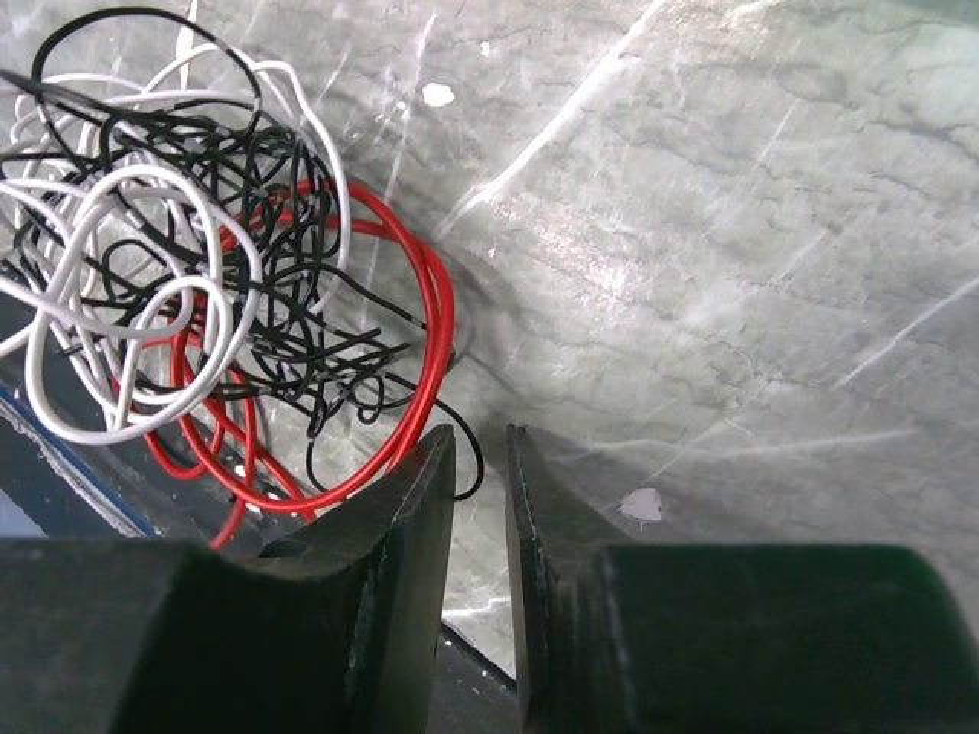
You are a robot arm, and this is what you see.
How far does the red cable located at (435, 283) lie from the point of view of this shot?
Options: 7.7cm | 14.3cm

14.3cm

